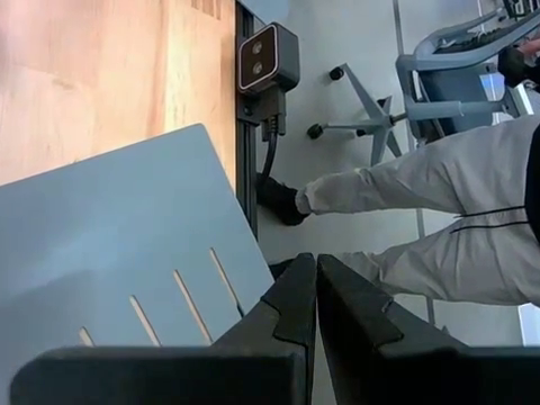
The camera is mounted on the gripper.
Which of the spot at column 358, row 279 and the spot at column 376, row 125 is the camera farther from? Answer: the spot at column 376, row 125
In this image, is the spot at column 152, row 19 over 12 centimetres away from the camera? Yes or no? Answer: yes
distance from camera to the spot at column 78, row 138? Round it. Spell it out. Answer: twenty-two centimetres
